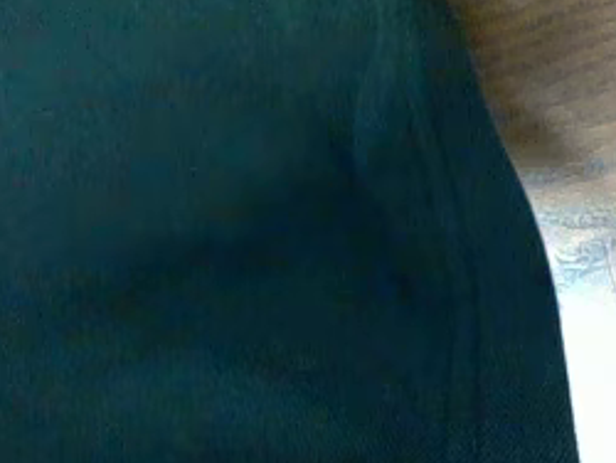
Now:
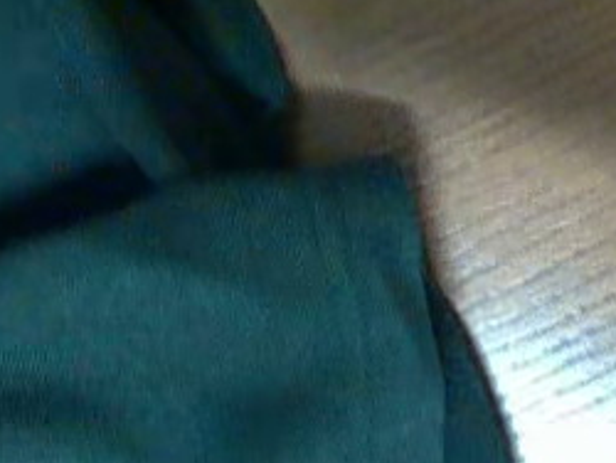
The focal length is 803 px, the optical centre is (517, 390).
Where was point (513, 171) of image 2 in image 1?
out of view
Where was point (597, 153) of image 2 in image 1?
out of view
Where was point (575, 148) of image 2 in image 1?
out of view
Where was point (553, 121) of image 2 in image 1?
out of view
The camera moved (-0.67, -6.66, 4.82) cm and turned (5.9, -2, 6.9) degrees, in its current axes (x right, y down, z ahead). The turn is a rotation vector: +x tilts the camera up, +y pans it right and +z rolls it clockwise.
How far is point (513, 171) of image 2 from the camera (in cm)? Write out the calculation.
Same point in image 1: out of view, so can't triangulate
Depth by eye ≈ 16.5 cm
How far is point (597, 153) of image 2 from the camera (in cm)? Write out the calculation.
Same point in image 1: out of view, so can't triangulate
Depth by eye ≈ 16.3 cm
